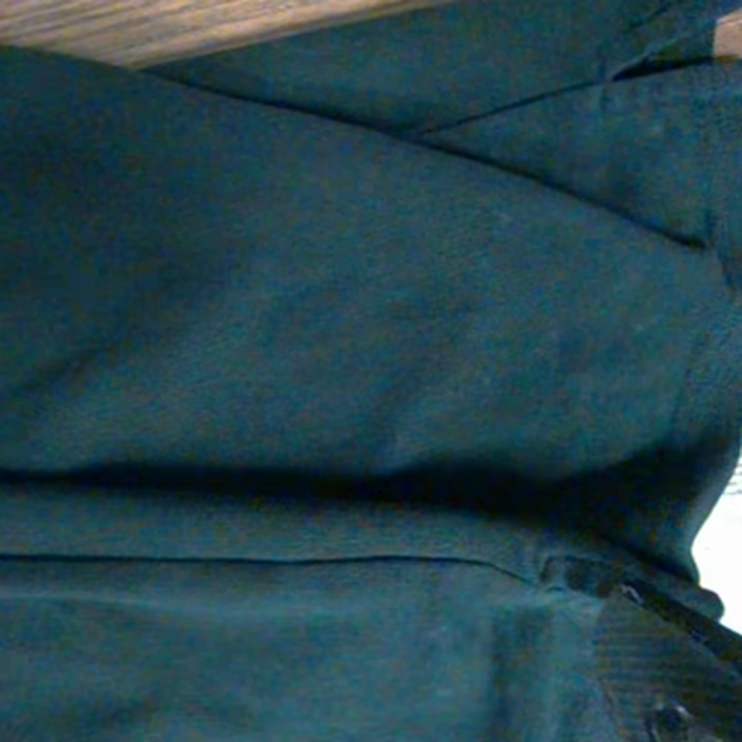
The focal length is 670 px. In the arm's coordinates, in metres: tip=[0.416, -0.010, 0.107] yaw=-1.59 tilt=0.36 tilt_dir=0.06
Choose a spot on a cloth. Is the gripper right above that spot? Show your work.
Cloth: pixel (235, 347)
Going straight down, the gripper lands at: (300, 456)
Error right in the image ~ -0.020 m
Error up in the image ~ 0.034 m
Image right, in the arm's axes = (cos(yaw), sin(yaw)) = (cos(-1.59), sin(-1.59)) = (-0.019, -1.000)
Image up, in the arm's axes = (-sin(yaw), cos(yaw)) = (1.000, -0.019)
Move = error right * image right + error up * image up = -0.020 * (-0.019, -1.000) + 0.034 * (1.000, -0.019) = (0.034, 0.019) m
Goal = tip + move = (0.416, -0.010) + (0.034, 0.019) = (0.450, 0.009) m
Distance to move = sqrt(0.034**2 + 0.019**2) = 0.039 m
Lined up (within 0.02 m)? 0.039 >= 0.02, so no
